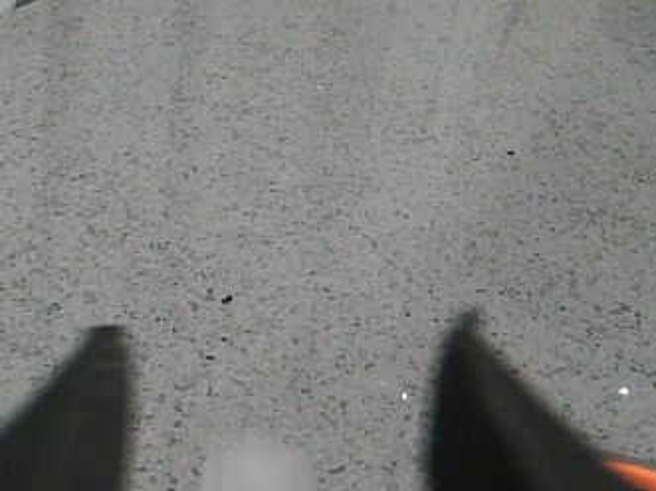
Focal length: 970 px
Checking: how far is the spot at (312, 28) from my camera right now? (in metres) approx. 0.512 metres
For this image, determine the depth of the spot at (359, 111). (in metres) approx. 0.459 metres
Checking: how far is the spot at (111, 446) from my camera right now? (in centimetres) approx. 9.8 centimetres
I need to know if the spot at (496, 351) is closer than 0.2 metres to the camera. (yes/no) no
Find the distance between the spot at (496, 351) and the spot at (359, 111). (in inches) approx. 5.9 inches
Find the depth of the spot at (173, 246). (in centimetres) approx. 37.0 centimetres
